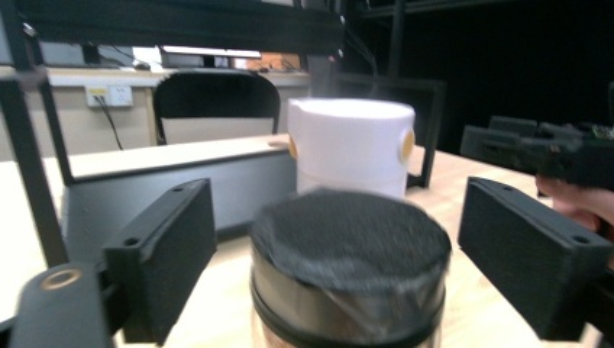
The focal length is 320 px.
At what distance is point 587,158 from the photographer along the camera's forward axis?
0.602ft

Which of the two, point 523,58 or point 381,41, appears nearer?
point 523,58

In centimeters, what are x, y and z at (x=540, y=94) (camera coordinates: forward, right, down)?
(102.5, 76.7, -26.1)

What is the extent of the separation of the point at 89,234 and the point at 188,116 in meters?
0.903

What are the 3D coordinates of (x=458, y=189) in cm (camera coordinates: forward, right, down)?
(39.9, 19.2, 1.8)

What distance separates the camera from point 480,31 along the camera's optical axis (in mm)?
1149

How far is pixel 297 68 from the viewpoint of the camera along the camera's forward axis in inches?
88.43

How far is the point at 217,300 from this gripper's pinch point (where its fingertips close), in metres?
0.124

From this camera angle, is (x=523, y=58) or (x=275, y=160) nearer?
(x=275, y=160)

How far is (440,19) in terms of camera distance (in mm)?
1264

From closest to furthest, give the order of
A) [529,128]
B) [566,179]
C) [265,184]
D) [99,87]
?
[566,179]
[529,128]
[265,184]
[99,87]

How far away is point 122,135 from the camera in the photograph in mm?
1465

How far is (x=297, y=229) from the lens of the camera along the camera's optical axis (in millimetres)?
78

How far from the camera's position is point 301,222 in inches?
3.18

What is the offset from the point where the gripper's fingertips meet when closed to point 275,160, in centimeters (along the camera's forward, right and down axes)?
(34.9, -5.5, -2.9)

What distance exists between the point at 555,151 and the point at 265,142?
1.601 feet

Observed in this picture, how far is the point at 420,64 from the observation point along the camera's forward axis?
1389mm

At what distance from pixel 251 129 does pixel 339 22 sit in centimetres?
137.0

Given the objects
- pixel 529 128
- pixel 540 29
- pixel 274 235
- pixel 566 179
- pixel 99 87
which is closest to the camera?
pixel 274 235

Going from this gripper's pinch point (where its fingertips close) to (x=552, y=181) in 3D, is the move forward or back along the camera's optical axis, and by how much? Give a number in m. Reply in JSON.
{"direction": "forward", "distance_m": 0.082}

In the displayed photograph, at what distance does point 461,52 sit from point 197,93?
39.51 inches

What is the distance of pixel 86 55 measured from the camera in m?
1.682

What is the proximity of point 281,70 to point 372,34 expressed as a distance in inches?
30.26

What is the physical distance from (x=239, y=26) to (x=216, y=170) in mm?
174

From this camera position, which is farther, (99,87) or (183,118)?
(99,87)

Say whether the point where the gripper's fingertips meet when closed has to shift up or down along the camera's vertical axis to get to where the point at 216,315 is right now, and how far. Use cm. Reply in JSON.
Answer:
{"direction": "down", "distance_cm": 7.4}

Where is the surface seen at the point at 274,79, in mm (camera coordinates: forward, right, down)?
(1822, -189, -553)
